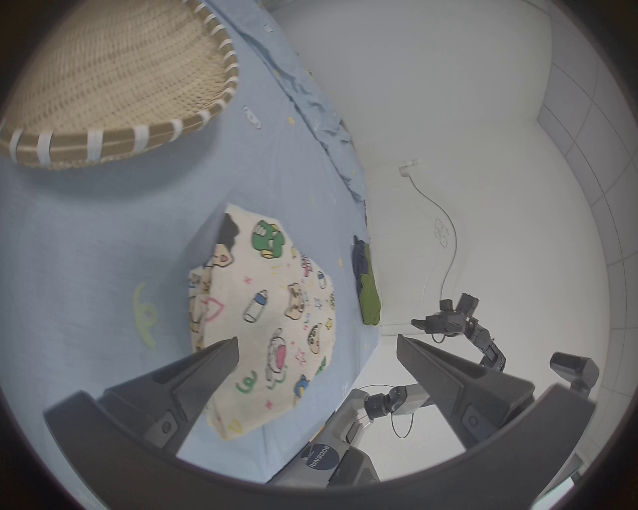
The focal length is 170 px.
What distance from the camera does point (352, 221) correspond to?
86.5cm

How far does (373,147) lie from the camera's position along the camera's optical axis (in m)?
1.571

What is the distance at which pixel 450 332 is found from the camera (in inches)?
13.74

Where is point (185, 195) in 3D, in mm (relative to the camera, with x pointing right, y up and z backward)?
(-137, 61, -145)

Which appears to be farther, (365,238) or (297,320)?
(365,238)

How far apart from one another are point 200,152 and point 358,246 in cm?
71.4

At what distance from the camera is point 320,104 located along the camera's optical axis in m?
0.506

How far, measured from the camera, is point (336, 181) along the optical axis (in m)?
0.713

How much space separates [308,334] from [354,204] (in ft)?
2.940

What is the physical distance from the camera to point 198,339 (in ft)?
0.419

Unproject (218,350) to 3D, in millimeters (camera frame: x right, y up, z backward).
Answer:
(-47, -45, -68)

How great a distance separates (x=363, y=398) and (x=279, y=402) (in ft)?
1.733

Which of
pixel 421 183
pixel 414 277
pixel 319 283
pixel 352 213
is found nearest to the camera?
pixel 319 283

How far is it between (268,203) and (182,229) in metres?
0.153

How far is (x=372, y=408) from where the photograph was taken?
0.436 m

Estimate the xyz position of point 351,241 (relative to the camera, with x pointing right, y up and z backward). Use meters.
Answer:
(0.144, 0.061, -0.766)

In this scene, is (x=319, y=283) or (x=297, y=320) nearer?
(x=297, y=320)

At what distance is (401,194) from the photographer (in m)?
1.282

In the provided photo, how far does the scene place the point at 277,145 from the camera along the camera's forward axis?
32.8 cm

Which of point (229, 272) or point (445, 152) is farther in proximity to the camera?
point (445, 152)

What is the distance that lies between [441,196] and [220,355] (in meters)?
1.548

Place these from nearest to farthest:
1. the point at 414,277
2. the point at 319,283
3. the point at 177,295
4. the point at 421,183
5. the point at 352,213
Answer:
the point at 177,295 < the point at 319,283 < the point at 352,213 < the point at 414,277 < the point at 421,183

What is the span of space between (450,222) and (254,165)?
134.7cm
